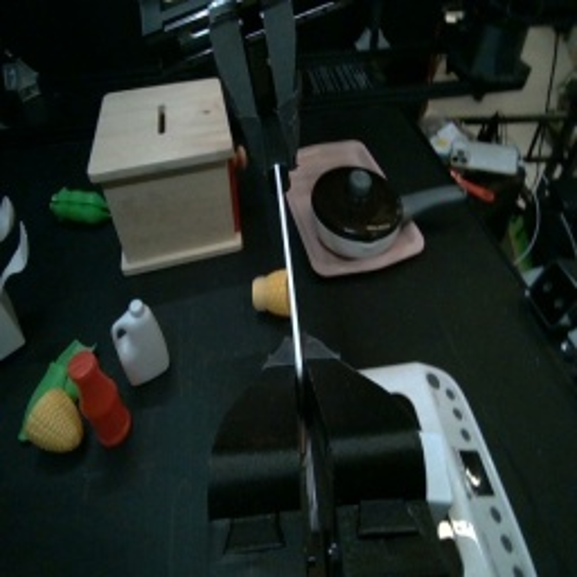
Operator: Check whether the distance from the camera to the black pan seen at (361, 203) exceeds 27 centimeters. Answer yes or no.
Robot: yes
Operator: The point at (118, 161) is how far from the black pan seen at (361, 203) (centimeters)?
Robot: 25.7 centimeters
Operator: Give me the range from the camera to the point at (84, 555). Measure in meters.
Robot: 0.252 meters
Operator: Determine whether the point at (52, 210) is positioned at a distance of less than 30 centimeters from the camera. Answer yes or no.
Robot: no
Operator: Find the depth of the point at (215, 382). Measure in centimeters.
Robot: 32.8 centimeters
